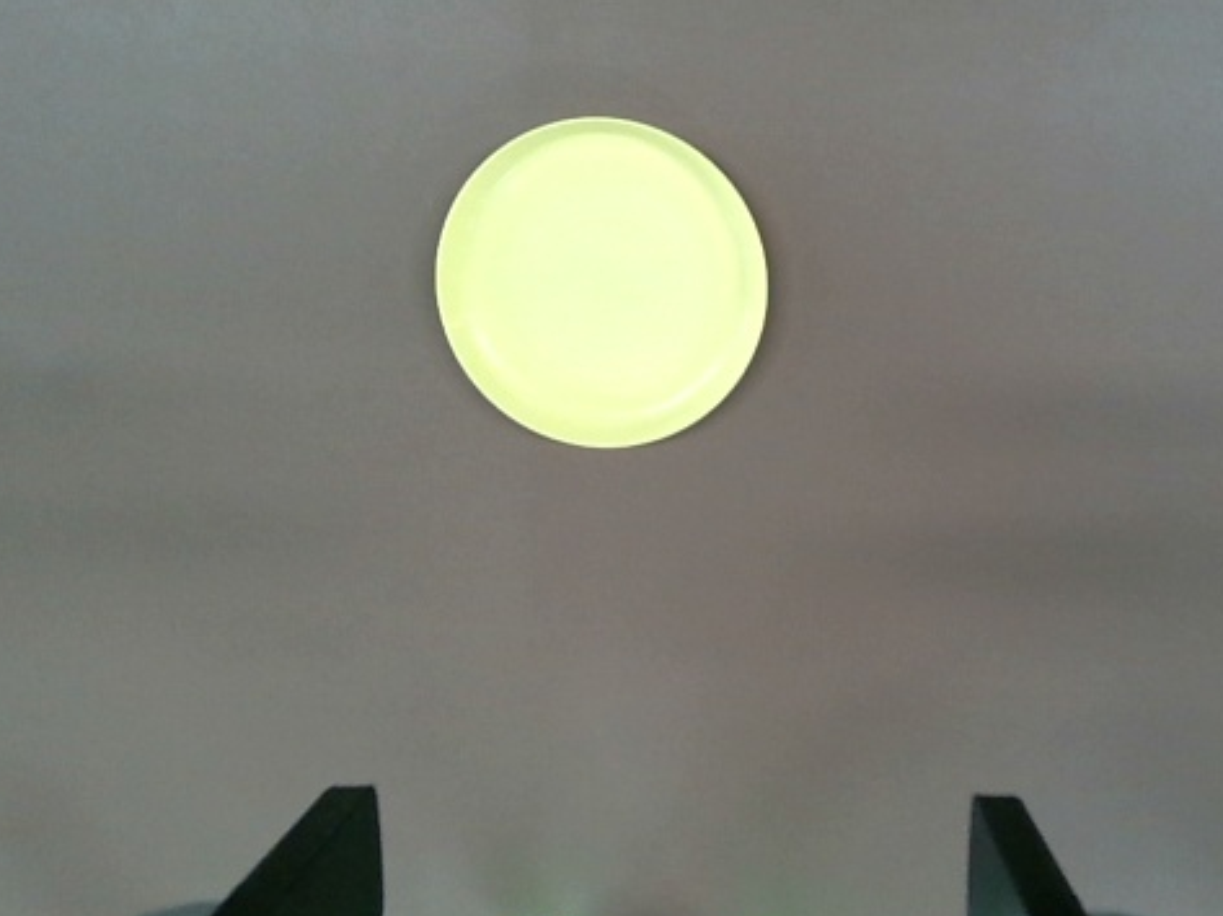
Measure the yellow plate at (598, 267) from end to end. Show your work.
Physical span ≈ 18.5 cm
Edges: (438, 283), (766, 283)
Span in the image = 766 − 438 = 328 px
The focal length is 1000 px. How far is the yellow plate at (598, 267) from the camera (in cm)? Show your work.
Distance = focal length × physical span ÷ span in the image = 1000 × 18.5 ÷ 328 = 56.4 cm
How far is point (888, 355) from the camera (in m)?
0.595
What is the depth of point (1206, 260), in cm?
58.5
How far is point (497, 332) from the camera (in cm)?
57.8
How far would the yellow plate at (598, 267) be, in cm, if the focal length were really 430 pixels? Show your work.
Distance = focal length × physical span ÷ span in the image = 430 × 18.5 ÷ 328 = 24.3 cm
